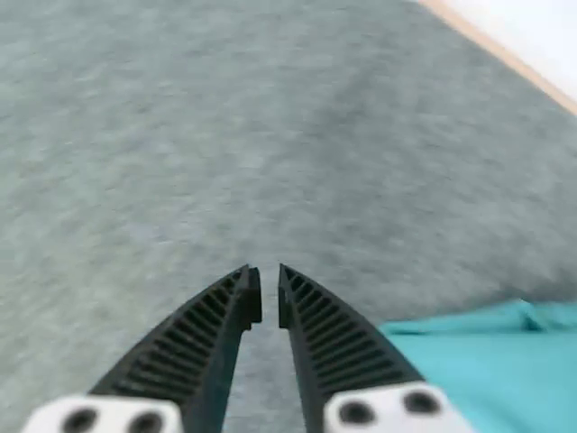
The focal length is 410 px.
extra camera distance pixel (14, 78) compared to the teal shirt @ (487, 361) = 2.6 inches.
extra camera distance pixel (238, 97) compared to pixel (416, 405) = 8.8 inches.
deeper of pixel (380, 410) and pixel (74, 159) = Pixel (74, 159).
Distance (pixel (238, 97), pixel (416, 405)) = 10.3 inches.
pixel (483, 55) range from camera = 11.7 inches.
